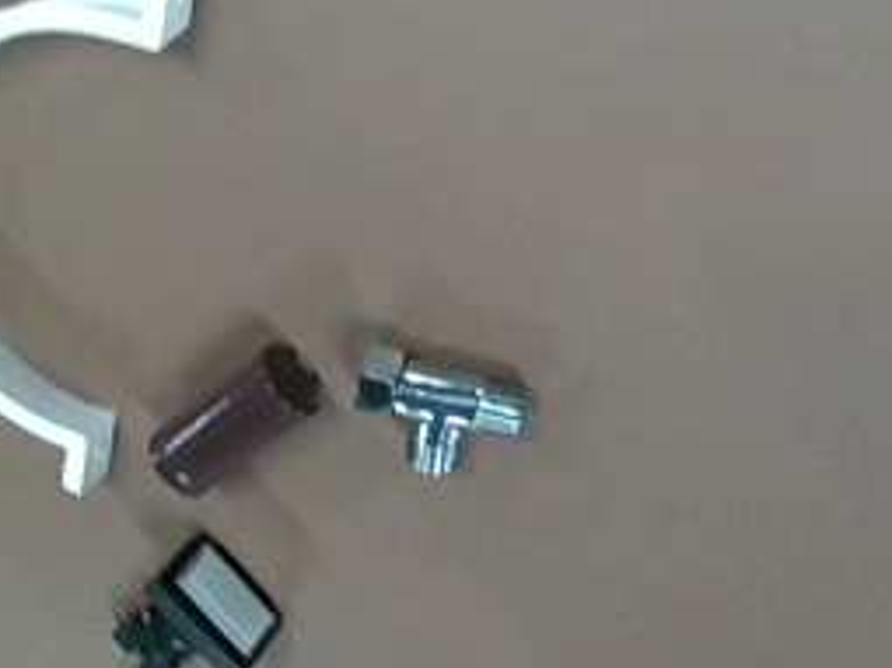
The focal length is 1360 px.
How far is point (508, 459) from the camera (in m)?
0.496
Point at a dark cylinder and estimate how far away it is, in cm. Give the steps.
Position in the image: (274, 393)
Edge pixels: (161, 476), (310, 366)
Apparent size = √((310 - 161)² + (476 - 366)²) = 185 px
Physical size ≈ 6.8 cm
Depth = focal length · physical size / apparent size = 1360 · 6.8 / 185 = 50.0 cm
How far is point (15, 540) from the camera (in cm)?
54.3
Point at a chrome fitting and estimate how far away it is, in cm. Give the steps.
Position in the image: (456, 403)
Edge pixels: (359, 398), (515, 437)
Apparent size = √((515 - 359)² + (437 - 398)²) = 161 px
Physical size ≈ 5.6 cm
Depth = focal length · physical size / apparent size = 1360 · 5.6 / 161 = 47.3 cm
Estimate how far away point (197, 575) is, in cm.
51.3
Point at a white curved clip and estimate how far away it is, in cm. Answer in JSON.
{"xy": [145, 19], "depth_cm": 42.7}
